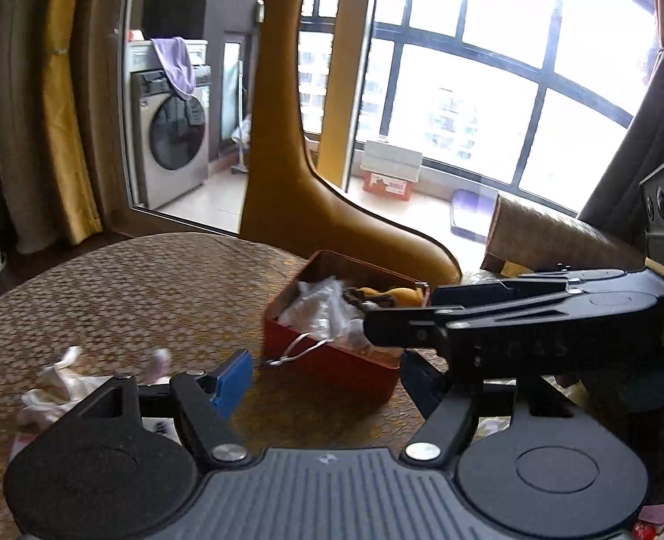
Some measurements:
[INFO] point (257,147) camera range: 0.778 metres.
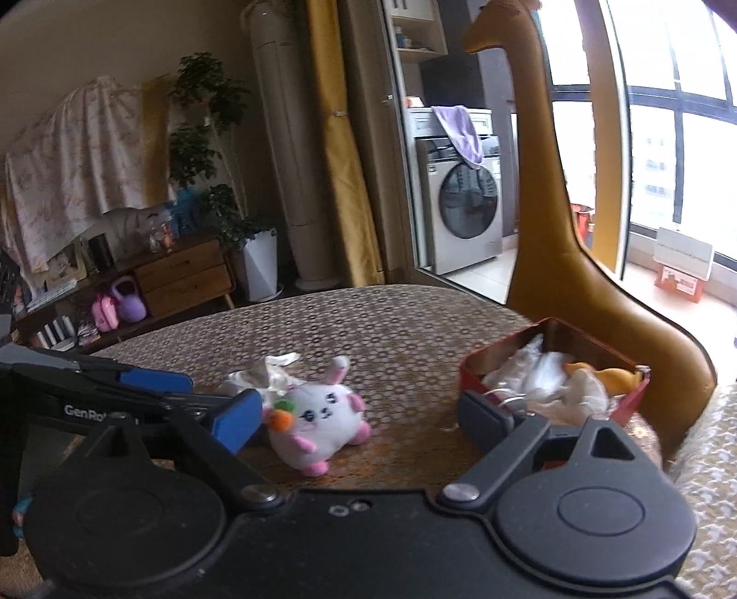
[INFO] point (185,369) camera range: 0.558 metres.
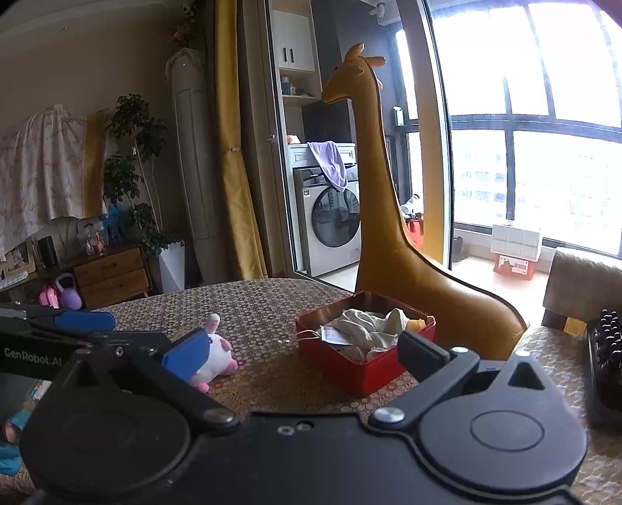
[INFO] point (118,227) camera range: 1.747 metres.
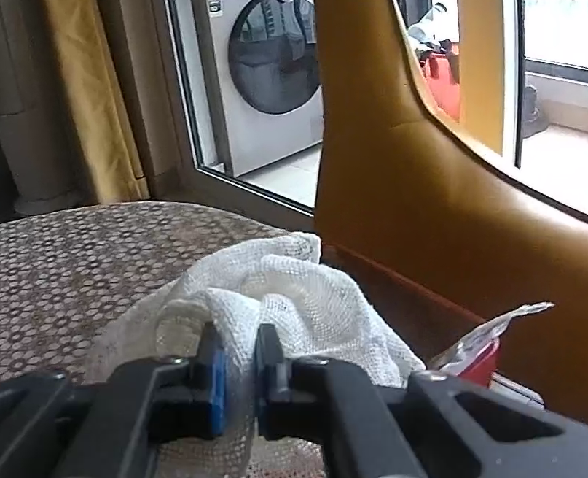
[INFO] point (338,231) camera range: 0.855 metres.
